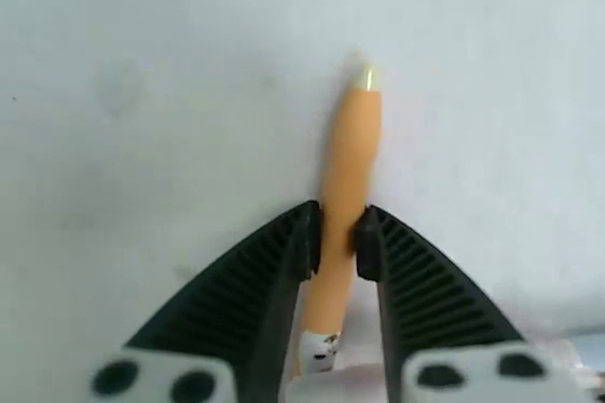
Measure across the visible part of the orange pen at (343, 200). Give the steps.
Physical size ≈ 8.4 cm
Opposite edges: (313, 370), (367, 66)
Size in the image = √((367 - 313)² + (370 - 66)²) = 309 px
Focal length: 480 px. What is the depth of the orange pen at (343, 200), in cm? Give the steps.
Distance from the camera = focal length · physical size / size in the image = 480 · 8.4 / 309 = 13.0 cm
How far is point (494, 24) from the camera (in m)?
0.119
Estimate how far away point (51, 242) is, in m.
0.137
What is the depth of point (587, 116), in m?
0.124
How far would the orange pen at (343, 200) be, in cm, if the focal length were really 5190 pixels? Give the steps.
Distance from the camera = focal length · physical size / size in the image = 5190 · 8.4 / 309 = 141.1 cm
